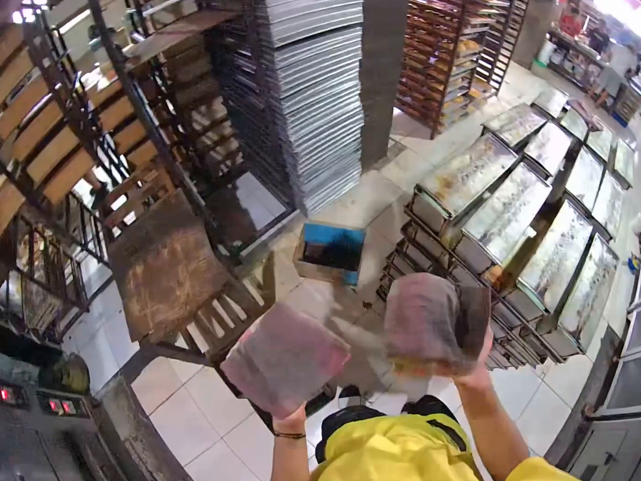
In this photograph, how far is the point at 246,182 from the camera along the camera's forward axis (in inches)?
87.61

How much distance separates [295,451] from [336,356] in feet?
0.704

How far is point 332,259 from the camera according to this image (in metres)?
1.548

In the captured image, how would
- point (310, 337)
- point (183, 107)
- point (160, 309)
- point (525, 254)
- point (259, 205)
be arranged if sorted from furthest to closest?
point (259, 205), point (183, 107), point (160, 309), point (525, 254), point (310, 337)

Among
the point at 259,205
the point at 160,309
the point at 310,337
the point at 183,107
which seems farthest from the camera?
the point at 259,205

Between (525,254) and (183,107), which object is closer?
(525,254)

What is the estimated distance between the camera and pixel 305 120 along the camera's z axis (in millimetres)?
1212

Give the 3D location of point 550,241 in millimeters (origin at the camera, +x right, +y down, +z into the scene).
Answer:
(650, -1, 607)

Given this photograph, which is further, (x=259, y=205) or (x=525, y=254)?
(x=259, y=205)

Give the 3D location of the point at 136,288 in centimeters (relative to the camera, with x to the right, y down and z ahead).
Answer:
(-73.9, 18.2, 94.4)

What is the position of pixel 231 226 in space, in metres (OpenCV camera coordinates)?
(-0.640, -0.102, 1.965)

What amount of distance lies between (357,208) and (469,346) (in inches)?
64.44

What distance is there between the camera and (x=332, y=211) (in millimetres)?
1948

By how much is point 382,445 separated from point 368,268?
1.262 metres

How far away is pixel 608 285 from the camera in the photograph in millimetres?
507

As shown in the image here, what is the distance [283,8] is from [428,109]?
1633mm

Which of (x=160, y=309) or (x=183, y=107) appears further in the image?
(x=183, y=107)

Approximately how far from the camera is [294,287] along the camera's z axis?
1.619 m

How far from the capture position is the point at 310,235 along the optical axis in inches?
64.23

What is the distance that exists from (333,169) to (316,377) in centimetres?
134.0

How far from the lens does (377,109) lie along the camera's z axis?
1701 millimetres

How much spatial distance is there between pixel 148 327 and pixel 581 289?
142.0 cm

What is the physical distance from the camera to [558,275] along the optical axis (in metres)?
0.548
